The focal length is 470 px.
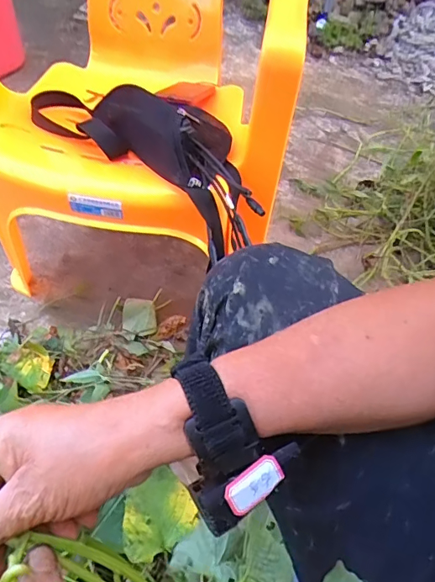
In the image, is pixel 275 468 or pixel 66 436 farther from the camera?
pixel 275 468

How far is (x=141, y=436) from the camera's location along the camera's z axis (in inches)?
9.48

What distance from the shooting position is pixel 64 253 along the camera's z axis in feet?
3.38

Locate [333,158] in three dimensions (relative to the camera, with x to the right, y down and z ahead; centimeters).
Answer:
(31.7, -36.0, 127.4)

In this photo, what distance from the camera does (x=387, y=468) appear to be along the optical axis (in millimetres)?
312

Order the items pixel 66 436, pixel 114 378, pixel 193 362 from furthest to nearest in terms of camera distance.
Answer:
pixel 114 378
pixel 193 362
pixel 66 436

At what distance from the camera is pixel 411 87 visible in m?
1.48

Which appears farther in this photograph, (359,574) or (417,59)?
(417,59)

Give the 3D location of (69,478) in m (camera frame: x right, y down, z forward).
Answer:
(-0.073, 0.093, 0.232)

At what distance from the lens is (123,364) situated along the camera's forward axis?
2.566 ft

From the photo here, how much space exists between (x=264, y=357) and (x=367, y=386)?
0.06m

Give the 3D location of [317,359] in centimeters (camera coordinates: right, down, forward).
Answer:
(5.7, 3.9, 26.5)

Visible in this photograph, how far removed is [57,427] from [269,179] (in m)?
0.69

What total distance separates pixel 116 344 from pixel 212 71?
536 mm

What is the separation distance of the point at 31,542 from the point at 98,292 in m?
0.75

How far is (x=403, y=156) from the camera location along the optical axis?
1.06 metres

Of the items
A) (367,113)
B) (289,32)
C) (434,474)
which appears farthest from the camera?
(367,113)

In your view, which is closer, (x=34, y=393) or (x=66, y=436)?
(x=66, y=436)

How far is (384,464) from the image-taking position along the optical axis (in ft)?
1.03

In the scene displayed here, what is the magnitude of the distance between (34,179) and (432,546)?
0.65 meters

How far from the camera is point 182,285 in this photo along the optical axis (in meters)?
0.99

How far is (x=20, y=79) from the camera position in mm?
1535
